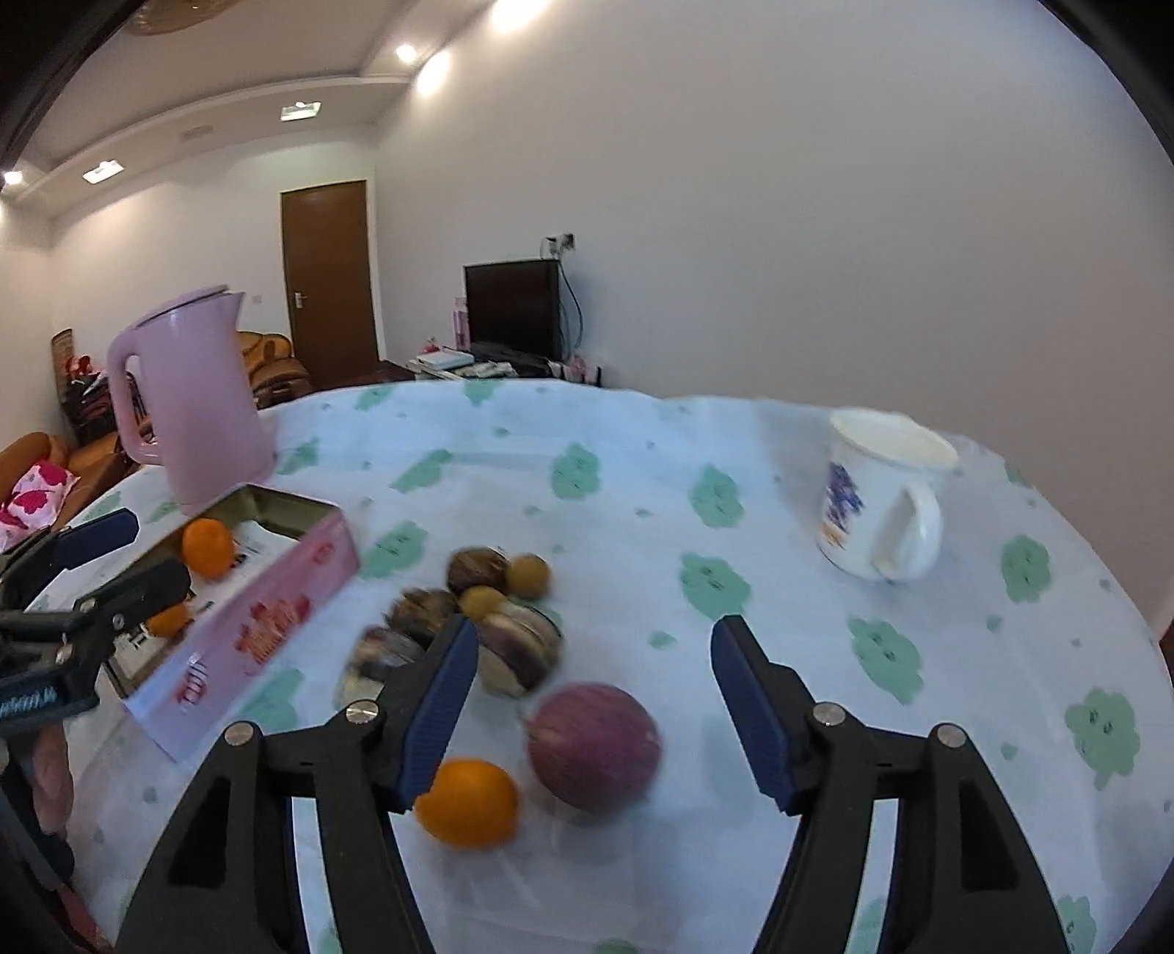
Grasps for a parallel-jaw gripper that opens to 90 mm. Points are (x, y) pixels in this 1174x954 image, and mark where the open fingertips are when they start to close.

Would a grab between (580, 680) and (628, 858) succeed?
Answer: Yes

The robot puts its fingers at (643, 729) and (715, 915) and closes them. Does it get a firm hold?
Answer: No

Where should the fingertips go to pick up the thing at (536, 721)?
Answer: [[500, 761], [682, 759]]

